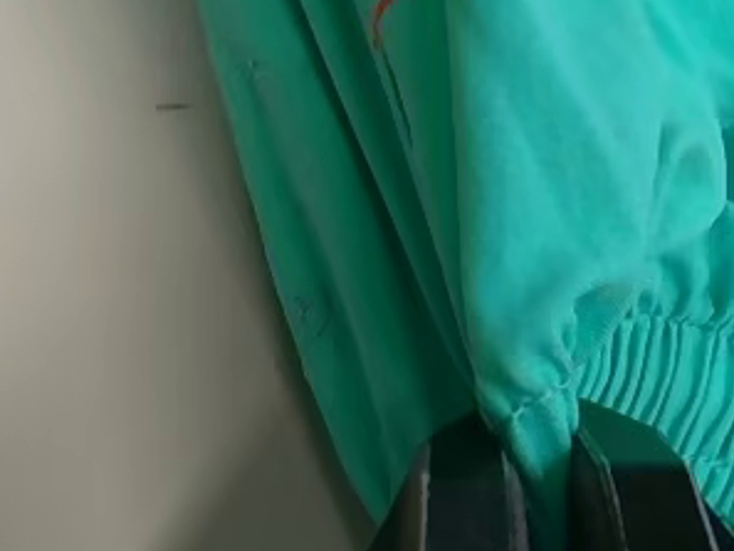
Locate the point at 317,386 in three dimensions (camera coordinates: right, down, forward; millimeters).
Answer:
(-6, 13, 116)

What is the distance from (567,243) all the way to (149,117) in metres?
0.076

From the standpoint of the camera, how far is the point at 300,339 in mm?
119

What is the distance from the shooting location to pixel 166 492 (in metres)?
0.112

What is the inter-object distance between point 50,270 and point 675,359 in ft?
0.253

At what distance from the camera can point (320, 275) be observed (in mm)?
119

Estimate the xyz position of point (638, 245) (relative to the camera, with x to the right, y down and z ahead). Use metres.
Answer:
(0.025, -0.003, 0.090)

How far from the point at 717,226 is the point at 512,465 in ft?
0.194

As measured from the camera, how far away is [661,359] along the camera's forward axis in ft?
0.354

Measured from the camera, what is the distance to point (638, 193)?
0.091 m

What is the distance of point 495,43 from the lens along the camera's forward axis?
0.092 m

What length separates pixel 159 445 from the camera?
4.53 inches

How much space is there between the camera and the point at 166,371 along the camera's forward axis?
12.0cm

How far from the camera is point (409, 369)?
104 mm

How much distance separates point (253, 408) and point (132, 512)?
18mm

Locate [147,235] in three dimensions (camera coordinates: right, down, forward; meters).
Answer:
(-0.028, -0.005, 0.131)
